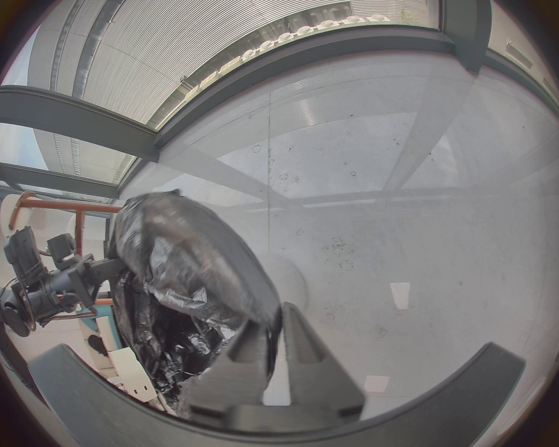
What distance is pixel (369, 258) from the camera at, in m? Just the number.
0.261
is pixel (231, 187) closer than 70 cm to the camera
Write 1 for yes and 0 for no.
1
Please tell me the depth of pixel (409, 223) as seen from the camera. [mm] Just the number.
232
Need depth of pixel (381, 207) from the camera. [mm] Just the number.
257
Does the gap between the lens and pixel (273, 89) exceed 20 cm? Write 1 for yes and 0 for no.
1
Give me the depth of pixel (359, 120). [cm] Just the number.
27.9
